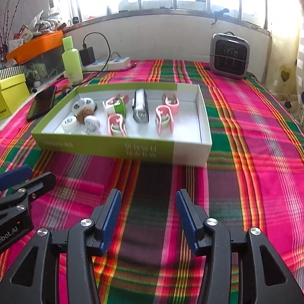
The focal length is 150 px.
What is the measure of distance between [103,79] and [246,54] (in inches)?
15.91

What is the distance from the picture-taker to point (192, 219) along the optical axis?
80 mm

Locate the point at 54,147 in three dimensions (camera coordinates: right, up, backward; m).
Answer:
(-0.138, 0.007, -0.185)

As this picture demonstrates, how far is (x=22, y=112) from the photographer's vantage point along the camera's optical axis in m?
0.31

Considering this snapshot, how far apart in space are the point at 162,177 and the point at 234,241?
10.4 cm

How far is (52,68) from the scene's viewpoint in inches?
19.44

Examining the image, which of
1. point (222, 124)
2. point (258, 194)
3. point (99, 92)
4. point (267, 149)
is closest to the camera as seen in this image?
point (258, 194)

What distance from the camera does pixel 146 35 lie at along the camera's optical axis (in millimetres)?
495

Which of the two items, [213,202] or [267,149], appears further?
[267,149]

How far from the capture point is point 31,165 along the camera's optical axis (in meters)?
0.18

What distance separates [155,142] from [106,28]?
643 mm

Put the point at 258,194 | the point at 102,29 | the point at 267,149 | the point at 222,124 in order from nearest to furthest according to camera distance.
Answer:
1. the point at 258,194
2. the point at 267,149
3. the point at 222,124
4. the point at 102,29

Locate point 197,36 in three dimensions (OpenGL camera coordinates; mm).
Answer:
(187, 468, -467)

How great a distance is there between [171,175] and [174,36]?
594 millimetres

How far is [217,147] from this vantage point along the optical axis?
0.602 ft

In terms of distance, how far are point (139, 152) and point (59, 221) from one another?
11.5cm

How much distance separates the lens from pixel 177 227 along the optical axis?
12.2 centimetres

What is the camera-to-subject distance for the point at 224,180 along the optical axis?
0.15 m

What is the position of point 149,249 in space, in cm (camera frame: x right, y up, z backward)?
(-0.1, -8.2, -10.9)

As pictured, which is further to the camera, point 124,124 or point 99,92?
point 99,92

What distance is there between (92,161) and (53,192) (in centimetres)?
6.3

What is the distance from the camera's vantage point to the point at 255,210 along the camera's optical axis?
0.12 metres
